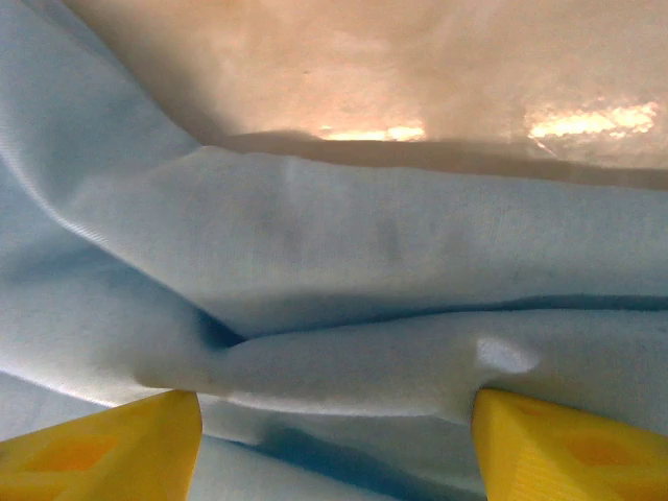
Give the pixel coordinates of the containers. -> not in the image
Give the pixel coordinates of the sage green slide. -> not visible
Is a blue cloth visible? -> yes
